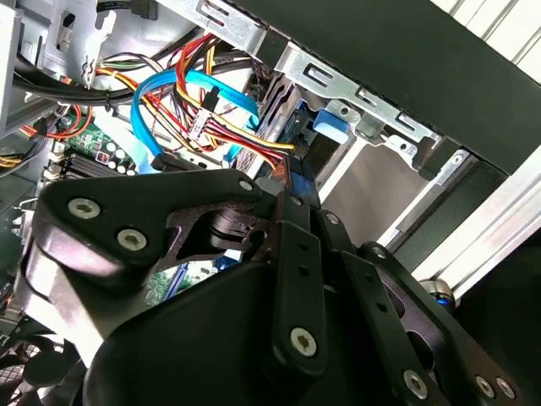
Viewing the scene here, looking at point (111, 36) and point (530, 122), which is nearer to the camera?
point (530, 122)

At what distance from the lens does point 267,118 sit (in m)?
0.213

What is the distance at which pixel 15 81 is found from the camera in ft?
0.618

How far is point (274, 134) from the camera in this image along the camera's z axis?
172 millimetres

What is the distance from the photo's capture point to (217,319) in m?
0.070

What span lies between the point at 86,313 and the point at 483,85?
0.160 meters

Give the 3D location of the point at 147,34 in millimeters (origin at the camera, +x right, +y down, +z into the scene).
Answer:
(-102, -139, 276)

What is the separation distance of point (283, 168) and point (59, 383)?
1.102 feet

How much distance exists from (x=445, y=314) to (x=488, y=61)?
3.98 inches

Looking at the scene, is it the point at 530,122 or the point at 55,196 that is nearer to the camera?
the point at 55,196

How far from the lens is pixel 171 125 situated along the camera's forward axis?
0.241 metres

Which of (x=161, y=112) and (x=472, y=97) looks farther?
(x=161, y=112)

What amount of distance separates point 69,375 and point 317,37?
38.8cm

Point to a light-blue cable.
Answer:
(137,115)

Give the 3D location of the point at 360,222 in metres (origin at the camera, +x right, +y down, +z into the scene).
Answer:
(0.068, 0.016, 0.251)

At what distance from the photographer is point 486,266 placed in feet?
1.396

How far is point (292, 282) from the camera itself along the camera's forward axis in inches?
3.10

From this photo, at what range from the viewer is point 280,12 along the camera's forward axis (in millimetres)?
121
